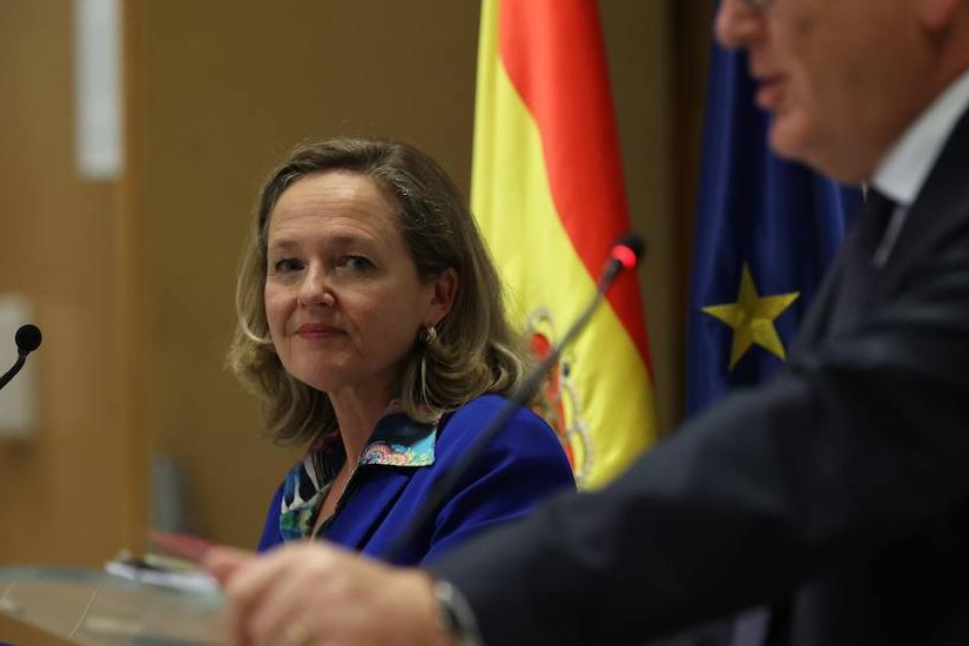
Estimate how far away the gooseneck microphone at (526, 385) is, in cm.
343.3
